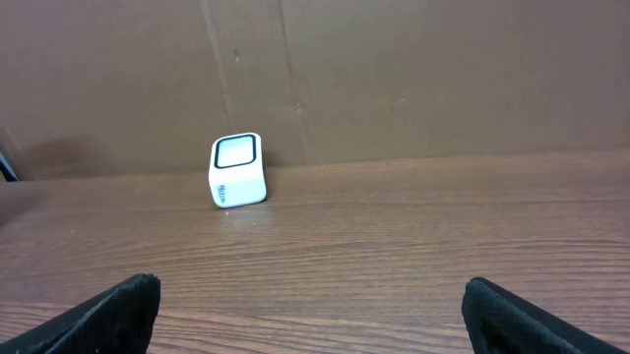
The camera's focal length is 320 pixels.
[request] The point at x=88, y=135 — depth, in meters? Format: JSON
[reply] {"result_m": 0.78}
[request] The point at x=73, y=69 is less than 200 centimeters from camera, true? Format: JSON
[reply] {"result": true}
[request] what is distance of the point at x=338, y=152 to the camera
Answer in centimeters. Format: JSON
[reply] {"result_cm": 67}
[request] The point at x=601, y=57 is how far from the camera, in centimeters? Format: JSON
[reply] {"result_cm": 50}
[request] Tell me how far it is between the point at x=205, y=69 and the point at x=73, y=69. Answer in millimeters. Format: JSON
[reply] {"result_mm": 321}
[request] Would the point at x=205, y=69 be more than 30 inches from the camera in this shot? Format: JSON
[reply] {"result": false}
